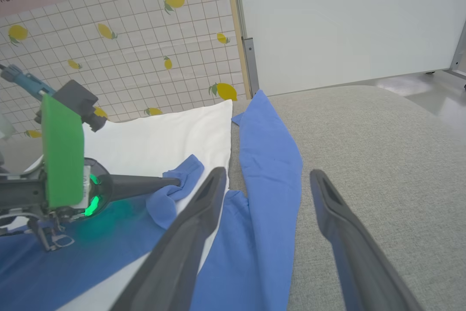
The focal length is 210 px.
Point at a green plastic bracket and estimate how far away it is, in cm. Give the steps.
Pixel: (61, 121)
Edge pixels: (60, 103), (67, 205)
Size in pixels = sqrt((67 - 60)^2 + (205 - 103)^2) = 102 px
True size ≈ 7.4 cm
Depth = focal length * true size / size in pixels = 210 * 7.4 / 102 = 15.2 cm
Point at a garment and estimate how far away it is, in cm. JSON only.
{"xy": [244, 277], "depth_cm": 17.3}
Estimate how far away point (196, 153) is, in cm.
30.9
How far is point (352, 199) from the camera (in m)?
0.23
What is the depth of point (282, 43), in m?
1.01
